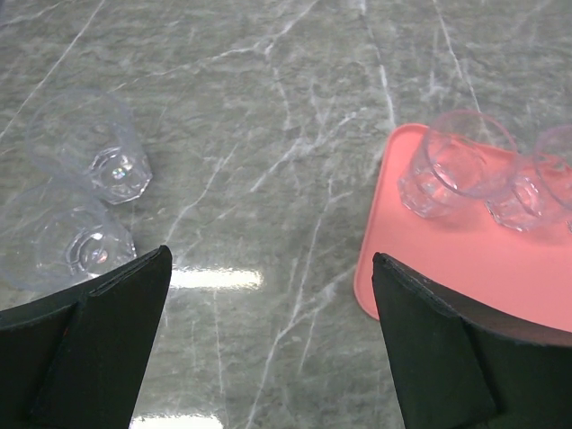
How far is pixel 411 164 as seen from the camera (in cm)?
33.7

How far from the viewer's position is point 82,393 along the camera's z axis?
0.09 m

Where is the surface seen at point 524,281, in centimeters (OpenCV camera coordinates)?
(24.7, 6.9, 36.0)

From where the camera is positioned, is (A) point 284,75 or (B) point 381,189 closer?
(B) point 381,189

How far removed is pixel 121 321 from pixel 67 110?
374 millimetres

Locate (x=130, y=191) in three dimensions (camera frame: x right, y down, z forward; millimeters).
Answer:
(-162, -24, 366)

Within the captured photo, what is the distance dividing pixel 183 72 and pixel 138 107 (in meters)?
0.07

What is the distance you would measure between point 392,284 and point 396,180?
0.933 ft

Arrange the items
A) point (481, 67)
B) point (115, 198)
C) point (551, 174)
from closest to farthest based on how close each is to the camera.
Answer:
1. point (115, 198)
2. point (551, 174)
3. point (481, 67)

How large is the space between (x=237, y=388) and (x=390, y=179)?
0.26 meters

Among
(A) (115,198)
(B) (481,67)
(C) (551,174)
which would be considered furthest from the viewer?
(B) (481,67)

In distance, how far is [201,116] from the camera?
15.62 inches

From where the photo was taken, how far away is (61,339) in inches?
3.07

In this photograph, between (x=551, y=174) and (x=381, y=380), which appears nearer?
(x=381, y=380)

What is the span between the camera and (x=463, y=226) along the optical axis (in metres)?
0.37

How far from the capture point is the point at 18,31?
416mm

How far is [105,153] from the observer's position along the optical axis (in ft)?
1.24

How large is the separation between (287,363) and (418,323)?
25.6 cm

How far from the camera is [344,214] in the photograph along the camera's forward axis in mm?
373

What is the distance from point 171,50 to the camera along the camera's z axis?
1.378ft

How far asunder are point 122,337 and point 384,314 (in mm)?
91

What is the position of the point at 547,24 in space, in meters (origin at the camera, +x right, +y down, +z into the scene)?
(0.348, -0.252, 0.467)

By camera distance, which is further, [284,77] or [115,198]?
[284,77]
